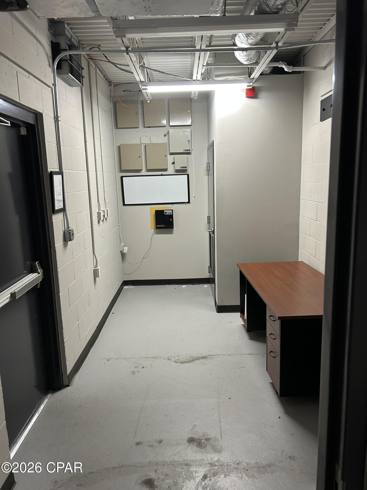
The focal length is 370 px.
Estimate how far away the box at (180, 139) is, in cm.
568.1
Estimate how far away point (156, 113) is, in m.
5.566
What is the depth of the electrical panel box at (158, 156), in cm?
572.3
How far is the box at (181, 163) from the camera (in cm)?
573.8
